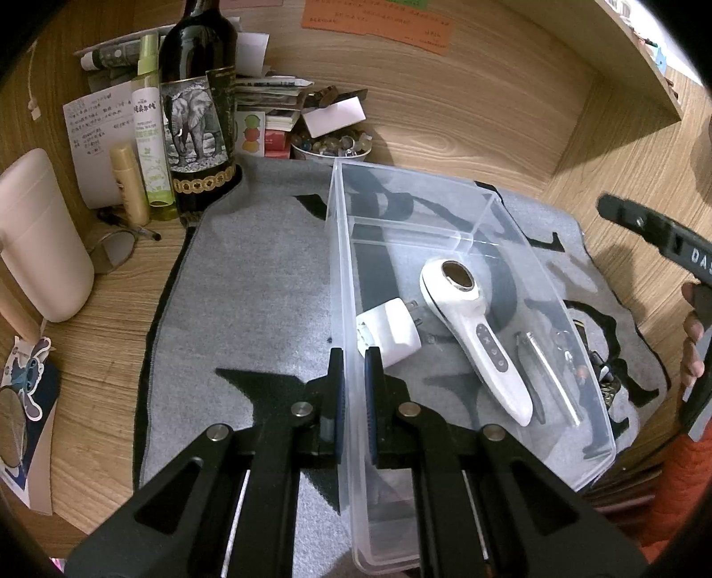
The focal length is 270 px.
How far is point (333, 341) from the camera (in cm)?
18.7
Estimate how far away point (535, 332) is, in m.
0.18
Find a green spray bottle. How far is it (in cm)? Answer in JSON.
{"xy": [149, 120], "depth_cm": 16.7}
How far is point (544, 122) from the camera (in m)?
0.35
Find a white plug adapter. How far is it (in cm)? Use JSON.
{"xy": [390, 331], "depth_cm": 16.2}
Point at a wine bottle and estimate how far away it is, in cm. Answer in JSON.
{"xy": [198, 107], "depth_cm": 15.5}
